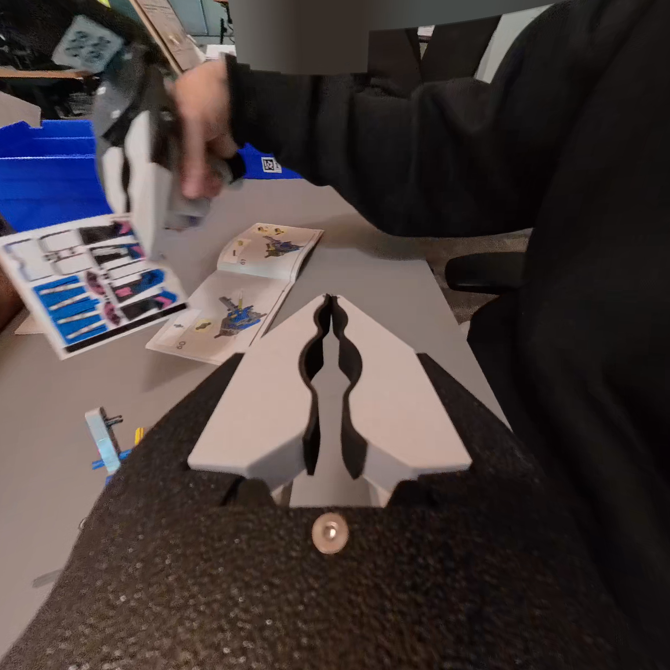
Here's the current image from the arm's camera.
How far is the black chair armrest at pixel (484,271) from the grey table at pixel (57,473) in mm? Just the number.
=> 498
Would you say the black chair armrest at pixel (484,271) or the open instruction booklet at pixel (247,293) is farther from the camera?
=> black chair armrest
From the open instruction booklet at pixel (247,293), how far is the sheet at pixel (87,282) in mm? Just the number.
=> 160
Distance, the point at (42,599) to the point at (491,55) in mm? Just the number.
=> 4066
